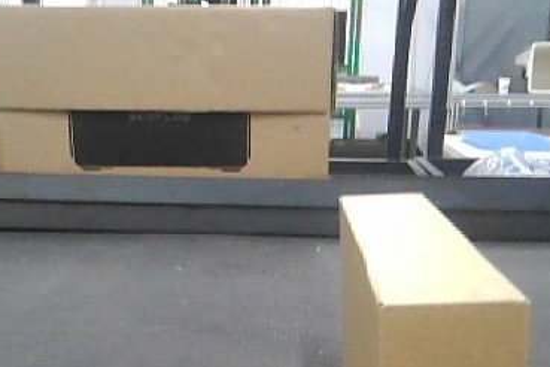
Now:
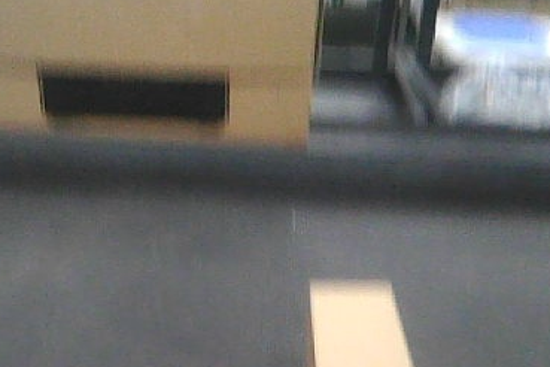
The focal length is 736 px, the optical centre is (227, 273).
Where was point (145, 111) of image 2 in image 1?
[169, 155]
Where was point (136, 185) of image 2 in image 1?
[161, 227]
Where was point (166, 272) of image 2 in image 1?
[192, 282]
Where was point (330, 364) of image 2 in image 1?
[366, 234]
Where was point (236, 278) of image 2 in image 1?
[263, 285]
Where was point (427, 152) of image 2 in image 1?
[447, 183]
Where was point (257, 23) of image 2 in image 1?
[275, 66]
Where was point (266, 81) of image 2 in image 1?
[285, 121]
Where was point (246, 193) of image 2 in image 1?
[270, 231]
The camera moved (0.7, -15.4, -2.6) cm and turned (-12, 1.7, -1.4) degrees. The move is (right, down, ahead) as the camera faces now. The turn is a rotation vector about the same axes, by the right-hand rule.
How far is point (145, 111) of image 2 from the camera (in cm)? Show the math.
Match in image 1: (169, 155)
Lens distortion: small
Without the rotation = (169, 155) rotated by (12, -1.7, 1.4) degrees = (148, -14)
Parallax in y = -14 - 111 = -125 px
Pixels from centre = -14 - 273 = -287 px
Depth = (focal length × move down - pixels from centre × move ahead) / parallax = (736 × (-15.4) - (-287) × (-2.6)) / (-125) = (-11334.4 - 746.2) / (-125) = -12080.6 / (-125) = 96.6 cm
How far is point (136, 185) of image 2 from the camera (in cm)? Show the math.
Match in image 1: (161, 227)
Lens distortion: small
Without the rotation = (161, 227) rotated by (12, -1.7, 1.4) degrees = (139, 65)
Parallax in y = 65 - 185 = -120 px
Pixels from centre = 65 - 273 = -208 px
Depth = (focal length × move down - pixels from centre × move ahead) / parallax = (736 × (-15.4) - (-208) × (-2.6)) / (-120) = (-11334.4 - 540.8) / (-120) = -11875.2 / (-120) = 99.0 cm
